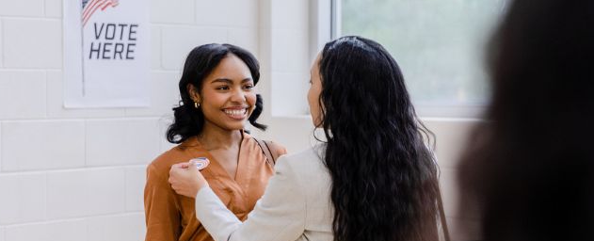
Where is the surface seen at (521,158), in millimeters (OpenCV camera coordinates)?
(107, 18, 378)

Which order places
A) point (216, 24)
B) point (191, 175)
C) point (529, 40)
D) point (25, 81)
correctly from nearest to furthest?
1. point (529, 40)
2. point (191, 175)
3. point (25, 81)
4. point (216, 24)

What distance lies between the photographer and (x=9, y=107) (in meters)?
2.85

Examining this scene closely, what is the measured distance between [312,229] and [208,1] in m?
1.86

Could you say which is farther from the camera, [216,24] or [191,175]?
[216,24]

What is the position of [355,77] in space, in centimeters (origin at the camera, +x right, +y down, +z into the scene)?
(13, -9, 172)

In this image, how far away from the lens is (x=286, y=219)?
1.73 meters

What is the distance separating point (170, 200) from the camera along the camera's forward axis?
2.22 meters

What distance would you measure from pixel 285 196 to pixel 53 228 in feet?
5.12

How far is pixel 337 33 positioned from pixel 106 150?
1.16m

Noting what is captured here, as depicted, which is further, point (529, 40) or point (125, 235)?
point (125, 235)

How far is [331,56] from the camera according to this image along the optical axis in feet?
5.73

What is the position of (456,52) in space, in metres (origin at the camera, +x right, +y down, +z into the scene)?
(0.60, -0.26, 2.96)

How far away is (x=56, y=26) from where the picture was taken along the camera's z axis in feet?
9.70

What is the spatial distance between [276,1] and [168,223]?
156 cm

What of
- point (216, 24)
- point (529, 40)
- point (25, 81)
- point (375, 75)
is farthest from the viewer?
point (216, 24)

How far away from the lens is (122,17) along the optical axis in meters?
3.15

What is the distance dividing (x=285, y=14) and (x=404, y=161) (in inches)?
75.0

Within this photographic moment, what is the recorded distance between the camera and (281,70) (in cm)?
352

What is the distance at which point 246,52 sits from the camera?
246 cm

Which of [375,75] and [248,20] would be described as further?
[248,20]

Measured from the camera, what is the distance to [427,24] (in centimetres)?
305

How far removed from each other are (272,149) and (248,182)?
0.19 m
